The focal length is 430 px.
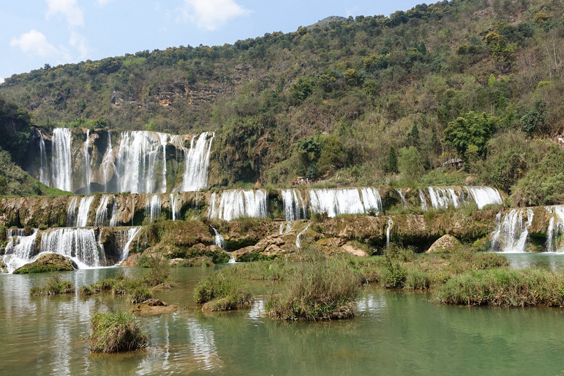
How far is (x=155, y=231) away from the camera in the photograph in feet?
100.0

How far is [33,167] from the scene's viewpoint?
59686 millimetres

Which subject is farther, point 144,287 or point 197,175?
point 197,175

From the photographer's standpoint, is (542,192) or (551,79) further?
(551,79)

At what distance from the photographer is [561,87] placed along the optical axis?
148 feet

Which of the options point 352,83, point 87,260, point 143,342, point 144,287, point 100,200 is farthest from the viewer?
point 352,83

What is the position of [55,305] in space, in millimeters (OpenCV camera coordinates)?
(-7059, 3655, 13500)

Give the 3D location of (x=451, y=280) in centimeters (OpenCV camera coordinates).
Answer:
(475, 258, 1232)

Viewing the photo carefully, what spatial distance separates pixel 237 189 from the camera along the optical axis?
118 feet

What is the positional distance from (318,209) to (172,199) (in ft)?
39.6

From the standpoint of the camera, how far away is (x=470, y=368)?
21.9ft

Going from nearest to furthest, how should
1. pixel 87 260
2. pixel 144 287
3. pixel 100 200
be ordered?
pixel 144 287
pixel 87 260
pixel 100 200

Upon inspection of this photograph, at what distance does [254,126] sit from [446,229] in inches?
1442

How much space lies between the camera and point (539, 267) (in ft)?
42.5

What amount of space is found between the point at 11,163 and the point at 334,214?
138 ft

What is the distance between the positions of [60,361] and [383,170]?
46.5m

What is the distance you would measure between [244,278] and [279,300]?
26.0 feet

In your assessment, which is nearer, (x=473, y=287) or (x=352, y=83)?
(x=473, y=287)

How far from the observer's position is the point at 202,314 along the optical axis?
37.3 ft

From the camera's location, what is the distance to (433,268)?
53.9 ft

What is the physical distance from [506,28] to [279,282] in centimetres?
7173

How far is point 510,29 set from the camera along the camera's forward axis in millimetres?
70299

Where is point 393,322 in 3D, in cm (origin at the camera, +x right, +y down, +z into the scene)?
(249, 300, 983)
